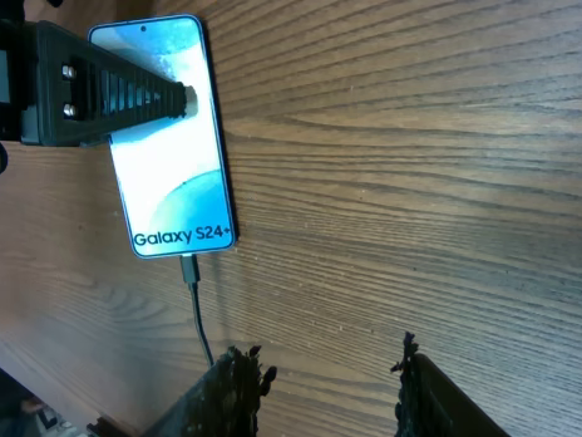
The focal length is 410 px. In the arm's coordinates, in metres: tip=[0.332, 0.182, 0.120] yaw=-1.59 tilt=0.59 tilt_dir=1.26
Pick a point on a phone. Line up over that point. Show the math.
Phone: pixel (168, 150)
Going straight down, the gripper lands at: (476, 237)
Error right in the picture ≈ -0.209 m
Error up in the picture ≈ 0.032 m
Picture right, in the arm's axes = (cos(yaw), sin(yaw)) = (cos(-1.59), sin(-1.59)) = (-0.019, -1.000)
Picture up, in the arm's axes = (-sin(yaw), cos(yaw)) = (1.000, -0.019)
Move = error right × picture right + error up × picture up = -0.209 × (-0.019, -1.000) + 0.032 × (1.000, -0.019) = (0.036, 0.208) m
New position = tip + move = (0.332, 0.182) + (0.036, 0.208) = (0.368, 0.390) m
Length of the move = √(0.036² + 0.208²) = 0.211 m
Lined up already (within 0.02 m)? 0.211 ≥ 0.02, so no
